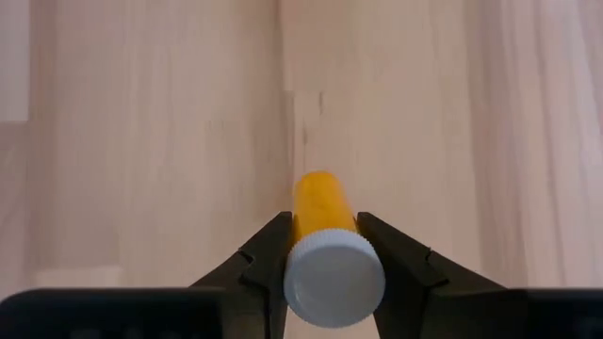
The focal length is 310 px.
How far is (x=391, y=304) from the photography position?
77mm

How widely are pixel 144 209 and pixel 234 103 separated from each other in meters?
0.07

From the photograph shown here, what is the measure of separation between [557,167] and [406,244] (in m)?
0.17

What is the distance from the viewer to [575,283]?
0.18 m

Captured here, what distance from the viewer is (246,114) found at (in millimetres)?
172

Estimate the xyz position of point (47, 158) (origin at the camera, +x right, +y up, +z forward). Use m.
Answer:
(-0.134, 0.007, 0.161)

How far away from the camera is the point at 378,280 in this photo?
7.7 centimetres

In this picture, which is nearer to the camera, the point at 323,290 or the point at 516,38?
the point at 323,290

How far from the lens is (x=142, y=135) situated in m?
0.17

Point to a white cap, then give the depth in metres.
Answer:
[332, 273], 0.076 metres

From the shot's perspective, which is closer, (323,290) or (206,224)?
(323,290)

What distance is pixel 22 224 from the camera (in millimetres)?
157

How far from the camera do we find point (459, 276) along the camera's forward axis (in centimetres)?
6.2

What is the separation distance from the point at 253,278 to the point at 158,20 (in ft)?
0.56

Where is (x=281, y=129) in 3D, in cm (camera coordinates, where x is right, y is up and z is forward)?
(-1.0, 2.4, 17.4)

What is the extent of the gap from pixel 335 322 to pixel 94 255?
0.14 meters

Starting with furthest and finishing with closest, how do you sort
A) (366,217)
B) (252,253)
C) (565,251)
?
(565,251)
(366,217)
(252,253)

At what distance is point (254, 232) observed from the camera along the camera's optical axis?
0.551ft
